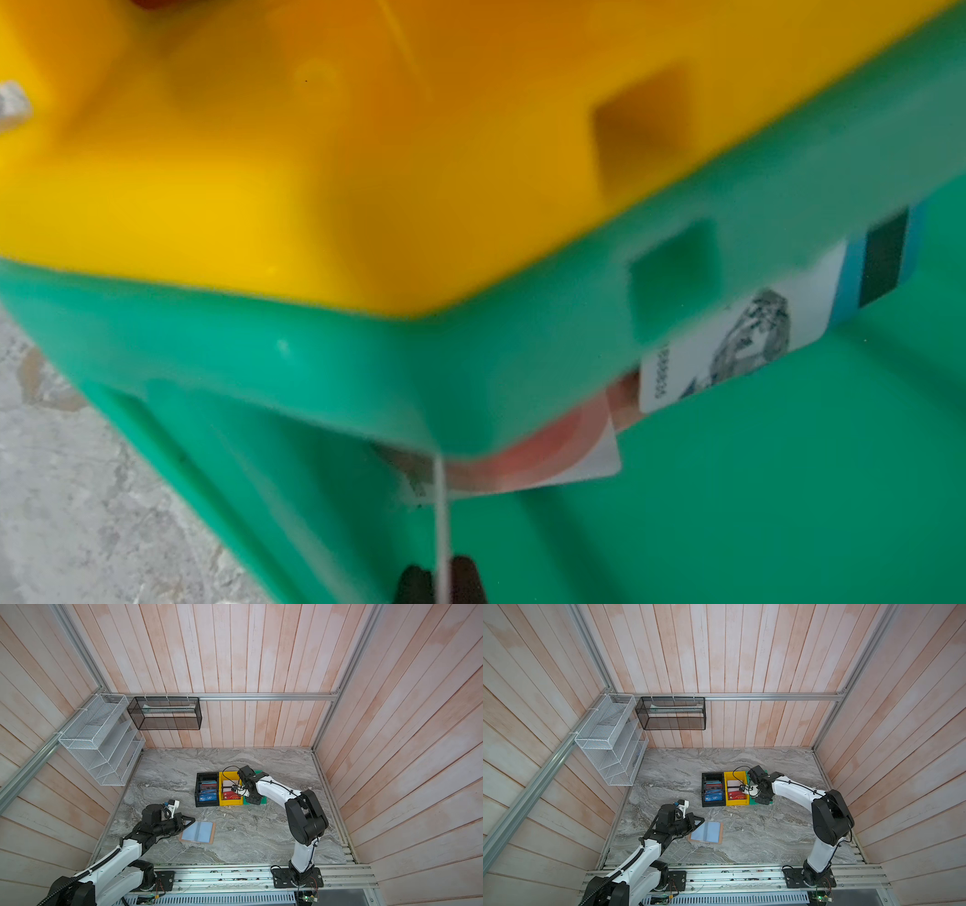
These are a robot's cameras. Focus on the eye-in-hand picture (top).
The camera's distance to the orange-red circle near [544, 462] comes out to 137 mm.
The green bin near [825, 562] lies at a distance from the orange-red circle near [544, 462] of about 57 mm.
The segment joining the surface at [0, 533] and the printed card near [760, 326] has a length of 167 mm.
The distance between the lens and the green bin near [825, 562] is 131 mm.
